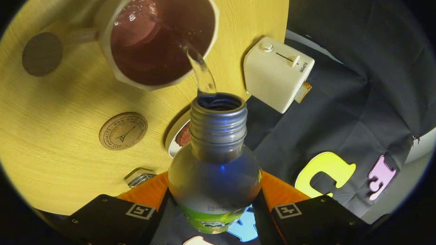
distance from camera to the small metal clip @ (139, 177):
31.4 centimetres
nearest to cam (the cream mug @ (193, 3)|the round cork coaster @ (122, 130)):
the cream mug
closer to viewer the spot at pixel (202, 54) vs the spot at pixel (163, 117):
the spot at pixel (202, 54)
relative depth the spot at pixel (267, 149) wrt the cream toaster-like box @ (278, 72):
28.6 centimetres
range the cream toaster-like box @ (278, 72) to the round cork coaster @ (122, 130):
33.3 centimetres
